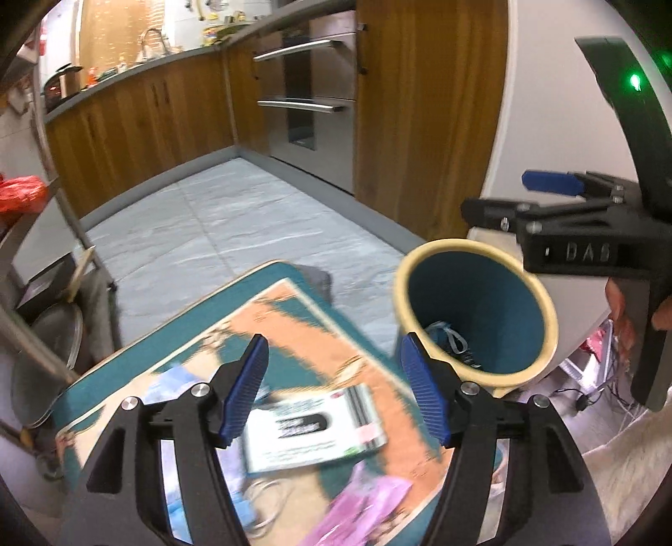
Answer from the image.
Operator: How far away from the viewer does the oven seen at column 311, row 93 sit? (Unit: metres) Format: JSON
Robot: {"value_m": 0.700}
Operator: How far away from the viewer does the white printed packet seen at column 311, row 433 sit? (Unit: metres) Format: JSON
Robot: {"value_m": 0.209}
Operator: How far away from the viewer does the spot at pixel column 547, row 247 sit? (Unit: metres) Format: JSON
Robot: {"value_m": 0.072}
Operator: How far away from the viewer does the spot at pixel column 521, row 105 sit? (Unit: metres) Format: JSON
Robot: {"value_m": 0.230}
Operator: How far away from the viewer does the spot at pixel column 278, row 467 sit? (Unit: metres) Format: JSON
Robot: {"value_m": 0.182}
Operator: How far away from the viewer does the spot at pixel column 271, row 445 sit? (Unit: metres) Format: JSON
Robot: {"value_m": 0.197}
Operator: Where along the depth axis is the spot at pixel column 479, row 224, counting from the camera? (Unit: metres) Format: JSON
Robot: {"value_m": 0.130}
